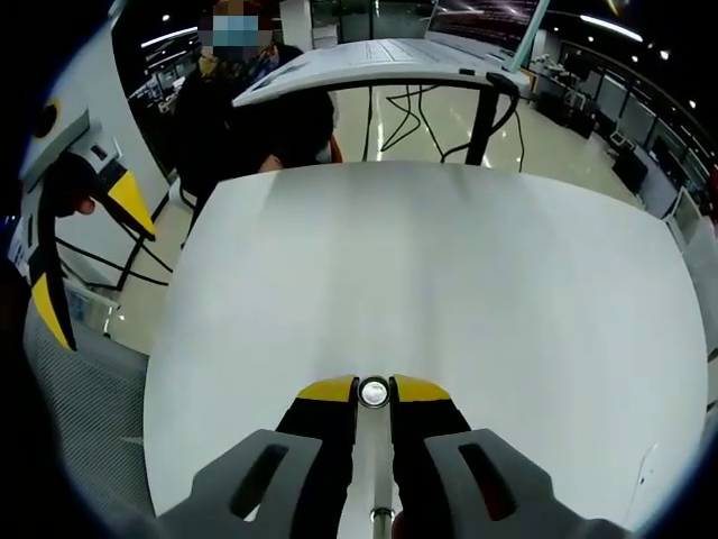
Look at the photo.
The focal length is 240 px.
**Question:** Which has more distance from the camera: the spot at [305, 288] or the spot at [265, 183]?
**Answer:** spot at [265, 183]

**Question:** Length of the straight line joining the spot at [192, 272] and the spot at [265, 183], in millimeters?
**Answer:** 146

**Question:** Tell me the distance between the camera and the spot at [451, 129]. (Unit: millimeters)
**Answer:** 1899

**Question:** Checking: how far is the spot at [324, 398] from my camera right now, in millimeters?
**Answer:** 85

